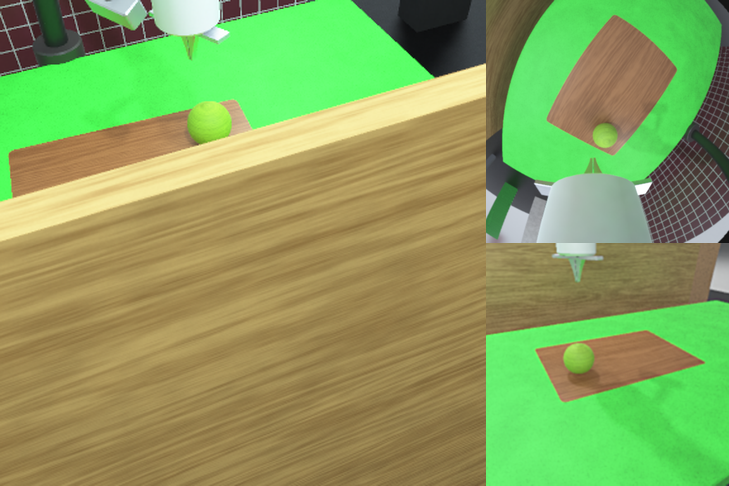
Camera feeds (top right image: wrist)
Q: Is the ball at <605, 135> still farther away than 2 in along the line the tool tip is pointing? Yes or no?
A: Yes
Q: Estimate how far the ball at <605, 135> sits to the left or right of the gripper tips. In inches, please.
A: 1.2 in right
